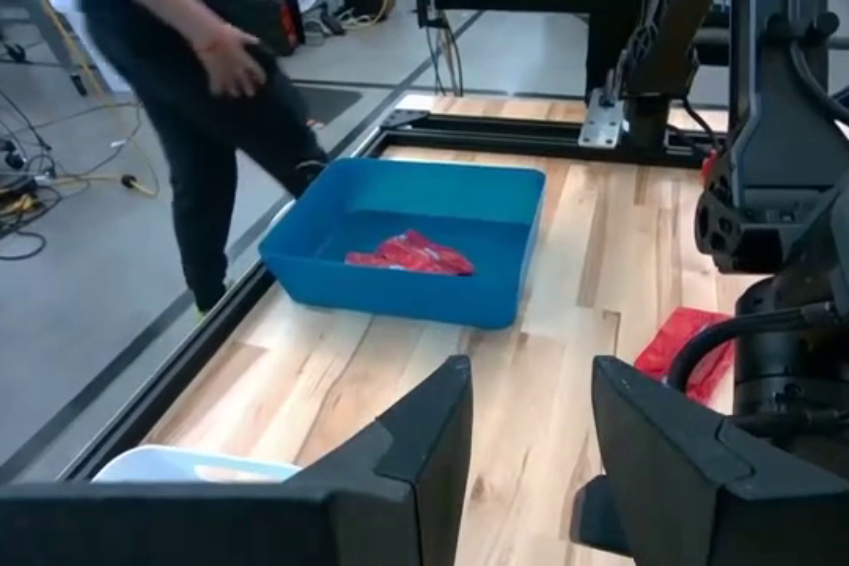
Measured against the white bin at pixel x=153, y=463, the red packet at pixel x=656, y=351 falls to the right in the image.
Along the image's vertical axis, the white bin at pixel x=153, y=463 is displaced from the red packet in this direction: down.
